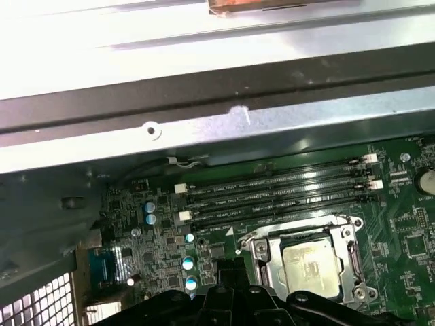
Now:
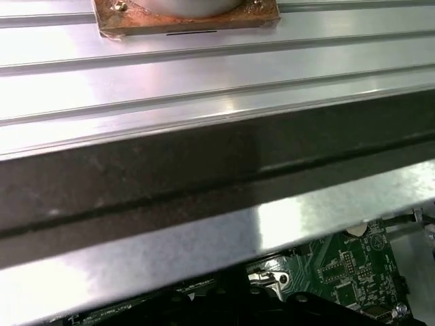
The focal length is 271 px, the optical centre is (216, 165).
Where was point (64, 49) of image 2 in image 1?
[181, 25]
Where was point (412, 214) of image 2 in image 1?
out of view
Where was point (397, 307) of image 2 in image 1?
out of view
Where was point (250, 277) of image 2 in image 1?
[328, 217]
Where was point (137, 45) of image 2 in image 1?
[238, 20]
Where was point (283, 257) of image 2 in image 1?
[359, 204]
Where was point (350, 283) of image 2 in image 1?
[421, 235]
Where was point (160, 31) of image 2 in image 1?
[258, 7]
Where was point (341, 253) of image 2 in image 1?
[414, 208]
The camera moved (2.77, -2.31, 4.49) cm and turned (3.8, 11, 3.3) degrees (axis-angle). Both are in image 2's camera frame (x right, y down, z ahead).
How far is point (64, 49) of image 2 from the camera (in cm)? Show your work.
Match in image 1: (181, 25)
Lens distortion: small
With the camera's turn undone = (181, 25) rotated by (-3.8, -11, -3.3) degrees = (120, 45)
Shift in x = 120 − 64 = 56 px
Pixels from centre = 120 − 216 = -96 px
Depth = (focal length × move right − pixels from centre × move ahead) / shift = (271 × 2.77 − (-96) × 4.49) / 56 = (750.67 − (-431.04)) / 56 = 1181.71 / 56 = 21.1 cm
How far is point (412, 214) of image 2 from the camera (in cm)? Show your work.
Match in image 1: out of view, so can't triangulate
Depth ≈ 23.8 cm
